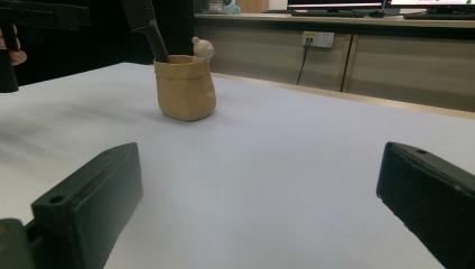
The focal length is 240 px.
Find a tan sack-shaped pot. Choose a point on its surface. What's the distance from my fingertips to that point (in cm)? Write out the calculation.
Where the fingertips would meet: pixel (256, 148), depth ≈ 11.2 cm
Tan sack-shaped pot: pixel (185, 87), depth ≈ 31.7 cm
Forward = object depth - fingertip depth = 31.7 - 11.2 = 20.5 cm
Right of the fingertips ≈ -7.6 cm
Down from the fingertips ≈ -6.7 cm
Straight-line distance = √(forward² + right² + down²) = √(20.5² + (-7.6)² + (-6.7)²) = 22.9 cm
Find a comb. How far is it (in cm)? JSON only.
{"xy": [140, 22], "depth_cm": 28.1}
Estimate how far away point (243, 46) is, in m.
1.634
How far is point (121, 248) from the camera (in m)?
0.165
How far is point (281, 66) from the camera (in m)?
1.568
